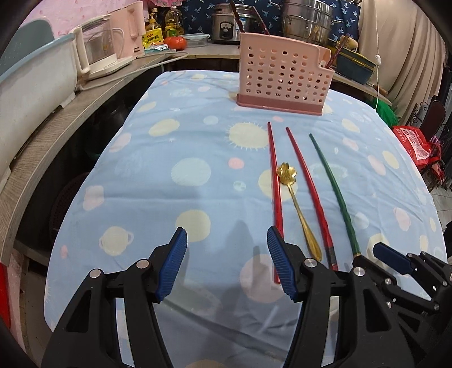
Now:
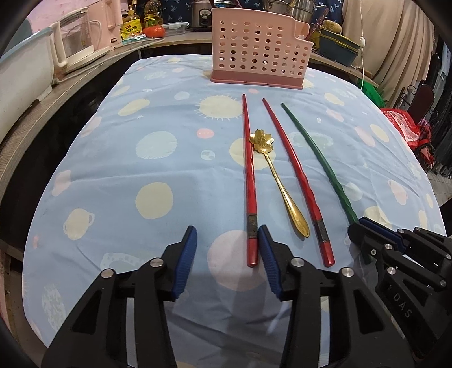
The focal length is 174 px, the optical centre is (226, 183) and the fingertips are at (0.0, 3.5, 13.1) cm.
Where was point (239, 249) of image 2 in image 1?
[266, 270]
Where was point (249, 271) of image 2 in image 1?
[273, 287]
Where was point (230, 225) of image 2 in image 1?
[259, 249]
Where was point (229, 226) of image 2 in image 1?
[258, 251]
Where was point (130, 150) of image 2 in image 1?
[164, 174]
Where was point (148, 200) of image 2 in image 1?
[187, 226]
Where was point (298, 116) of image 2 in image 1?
[321, 147]
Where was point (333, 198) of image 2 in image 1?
[343, 227]
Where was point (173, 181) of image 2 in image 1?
[209, 209]
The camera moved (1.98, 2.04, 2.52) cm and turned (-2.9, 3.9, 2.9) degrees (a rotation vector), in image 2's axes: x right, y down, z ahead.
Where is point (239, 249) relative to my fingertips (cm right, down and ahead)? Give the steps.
In image 1: (266, 270)
Lens distortion: too large to triangulate
Depth by eye: about 12.1 cm
Right of the camera: about 1.0 cm
Down from the camera: about 4.8 cm
From the fingertips = (right, down, depth) - fingertips = (1.0, 4.8, 12.1) - (0.0, 3.5, 13.1) = (1.0, 1.3, -1.0) cm
Would closing now pinch that exact spot? maybe
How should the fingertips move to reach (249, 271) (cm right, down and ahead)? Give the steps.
In image 1: (273, 287)
Lens distortion: too large to triangulate
Depth by eye: about 11.1 cm
Right of the camera: about 1.6 cm
Down from the camera: about 6.1 cm
From the fingertips = (right, down, depth) - fingertips = (1.6, 6.1, 11.1) - (0.0, 3.5, 13.1) = (1.6, 2.6, -2.0) cm
Would closing now pinch that exact spot? no
